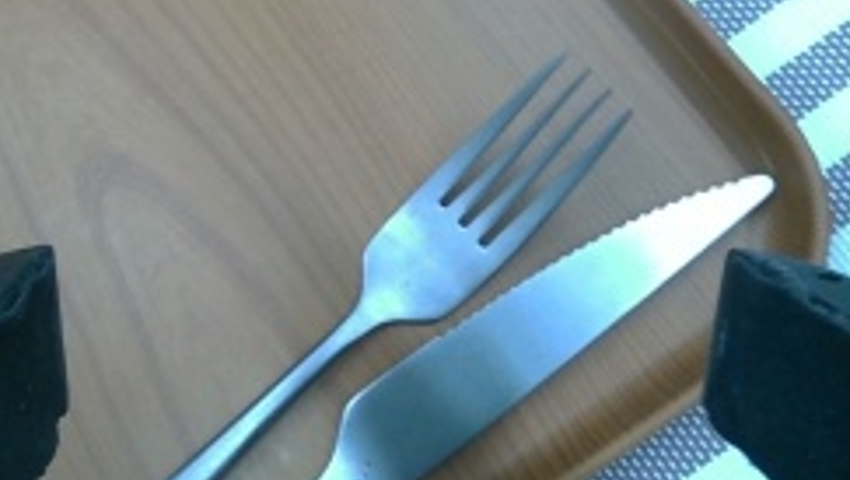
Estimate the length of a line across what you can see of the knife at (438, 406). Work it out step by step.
Actual size ≈ 1.9 cm
Edge pixels: (404, 362), (465, 439)
Apparent size = √((465 − 404)² + (439 − 362)²) = 98 px
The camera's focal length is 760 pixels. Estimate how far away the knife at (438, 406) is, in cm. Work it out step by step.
Depth = focal length × actual size / apparent size = 760 × 1.9 / 98 = 14.7 cm
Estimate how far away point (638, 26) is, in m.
0.163
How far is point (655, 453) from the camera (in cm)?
15.4
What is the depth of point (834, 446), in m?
0.074
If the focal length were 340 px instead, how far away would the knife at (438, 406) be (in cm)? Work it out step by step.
Depth = focal length × actual size / apparent size = 340 × 1.9 / 98 = 6.6 cm
